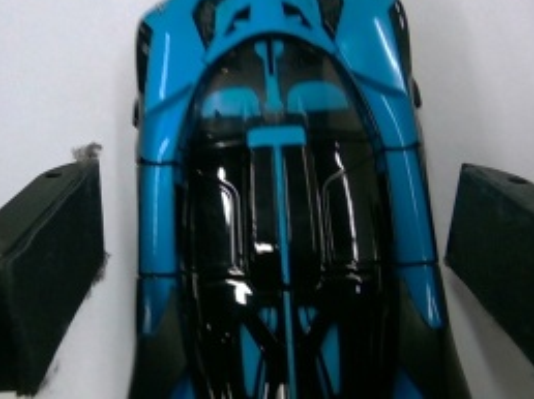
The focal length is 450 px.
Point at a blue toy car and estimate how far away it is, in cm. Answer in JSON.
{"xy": [290, 282], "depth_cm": 8.4}
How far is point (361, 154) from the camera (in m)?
0.095
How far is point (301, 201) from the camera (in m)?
0.088
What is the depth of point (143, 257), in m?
0.096
